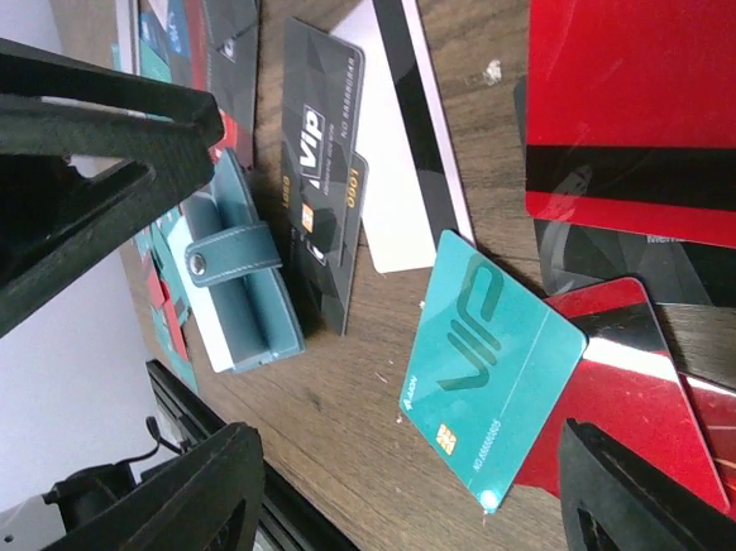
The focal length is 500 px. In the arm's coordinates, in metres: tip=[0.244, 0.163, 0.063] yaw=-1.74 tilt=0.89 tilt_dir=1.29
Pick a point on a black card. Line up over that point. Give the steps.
Black card: at (321, 65)
Spot straight below the gripper: (568, 362)
Error right in the image: about -0.109 m
Error up in the image: about 0.074 m
Image right, in the arm's axes = (cos(yaw), sin(yaw)) = (cos(-1.74), sin(-1.74)) = (-0.168, -0.986)
Image up, in the arm's axes = (-sin(yaw), cos(yaw)) = (0.986, -0.168)
Move = error right * image right + error up * image up = -0.109 * (-0.168, -0.986) + 0.074 * (0.986, -0.168) = (0.091, 0.095) m
Goal = tip + move = (0.244, 0.163) + (0.091, 0.095) = (0.335, 0.258) m
Length of the move = sqrt(0.091^2 + 0.095^2) = 0.132 m
Lined up before moving (within 0.02 m)? 0.132 >= 0.02, so no
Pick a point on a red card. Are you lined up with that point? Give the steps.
Red card: at (625, 387)
Spot straight below the gripper: (568, 362)
Error right in the image: about 0.014 m
Error up in the image: about -0.001 m
Image right, in the arm's axes = (cos(yaw), sin(yaw)) = (cos(-1.74), sin(-1.74)) = (-0.168, -0.986)
Image up, in the arm's axes = (-sin(yaw), cos(yaw)) = (0.986, -0.168)
Move = error right * image right + error up * image up = 0.014 * (-0.168, -0.986) + (-0.001) * (0.986, -0.168) = (-0.003, -0.014) m
Goal = tip + move = (0.244, 0.163) + (-0.003, -0.014) = (0.241, 0.149) m
Length of the move = sqrt((-0.003)^2 + (-0.014)^2) = 0.014 m
Lined up (within 0.02 m)? 0.014 < 0.02, so yes
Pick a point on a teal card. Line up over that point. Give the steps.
Teal card: at (496, 355)
Spot straight below the gripper: (568, 362)
Error right in the image: about -0.024 m
Error up in the image: about -0.009 m
Image right, in the arm's axes = (cos(yaw), sin(yaw)) = (cos(-1.74), sin(-1.74)) = (-0.168, -0.986)
Image up, in the arm's axes = (-sin(yaw), cos(yaw)) = (0.986, -0.168)
Move = error right * image right + error up * image up = -0.024 * (-0.168, -0.986) + (-0.009) * (0.986, -0.168) = (-0.005, 0.025) m
Goal = tip + move = (0.244, 0.163) + (-0.005, 0.025) = (0.239, 0.188) m
Length of the move = sqrt((-0.005)^2 + 0.025^2) = 0.025 m
Lined up before moving (within 0.02 m)? 0.025 >= 0.02, so no
